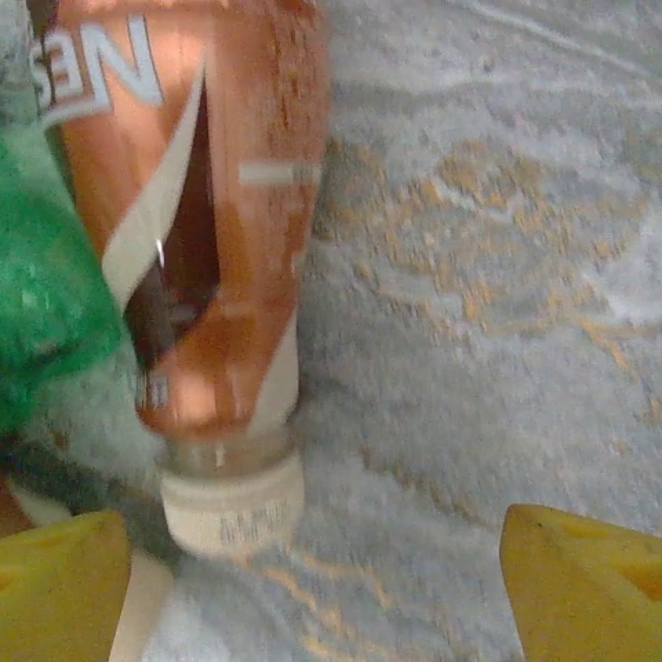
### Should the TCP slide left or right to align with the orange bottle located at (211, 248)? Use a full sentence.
To line up with the orange bottle located at (211, 248), the gripper must shift left.

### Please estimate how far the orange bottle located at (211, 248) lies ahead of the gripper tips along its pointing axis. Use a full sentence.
The approach-axis offset between the TCP and the orange bottle located at (211, 248) is 23 mm.

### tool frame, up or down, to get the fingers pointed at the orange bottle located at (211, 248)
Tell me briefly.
Move the gripper up.

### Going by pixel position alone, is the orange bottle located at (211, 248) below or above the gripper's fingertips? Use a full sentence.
The orange bottle located at (211, 248) appears above the gripper's fingertips in the photo.

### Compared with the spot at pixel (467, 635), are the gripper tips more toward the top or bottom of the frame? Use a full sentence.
The gripper tips are closer to the top edge than the spot at pixel (467, 635).

